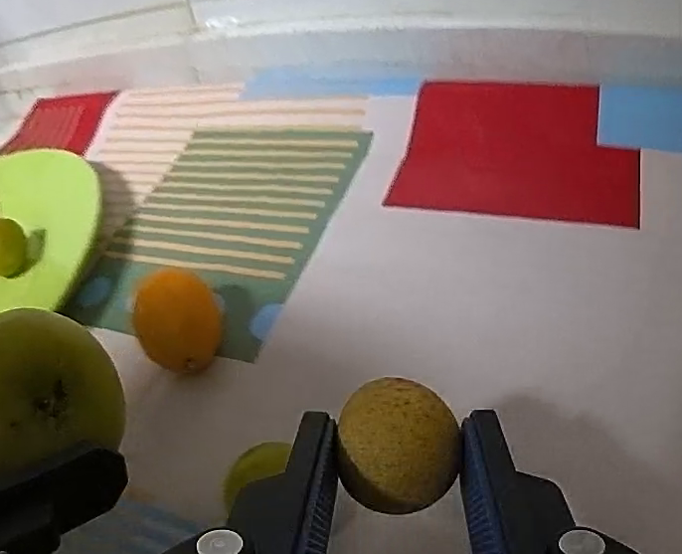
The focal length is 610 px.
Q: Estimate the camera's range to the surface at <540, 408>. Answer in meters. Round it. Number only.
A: 0.17
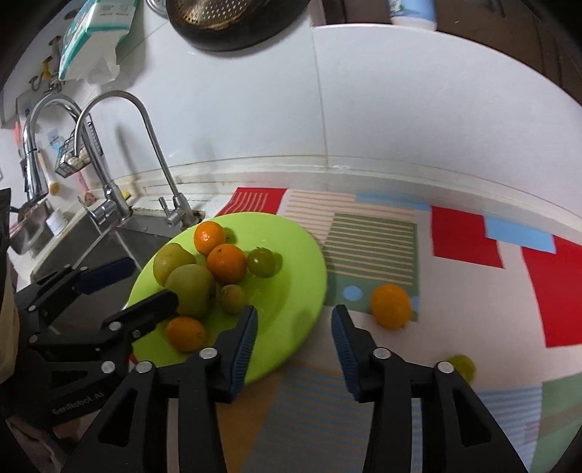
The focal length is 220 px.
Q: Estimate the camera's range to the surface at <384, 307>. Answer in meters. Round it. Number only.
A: 0.16
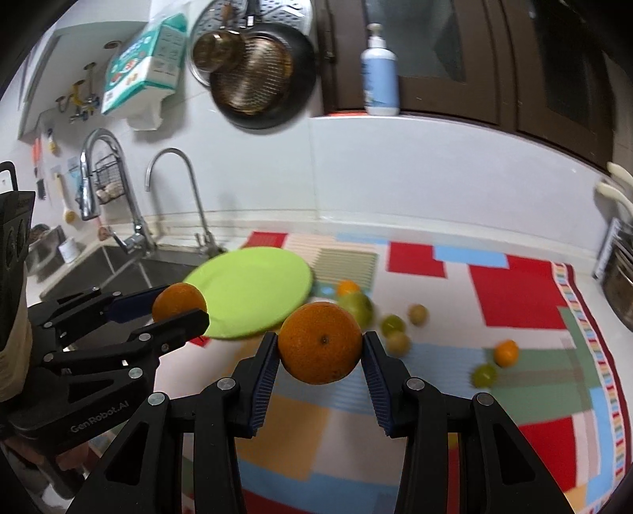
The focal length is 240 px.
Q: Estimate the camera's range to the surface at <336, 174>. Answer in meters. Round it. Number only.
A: 0.43
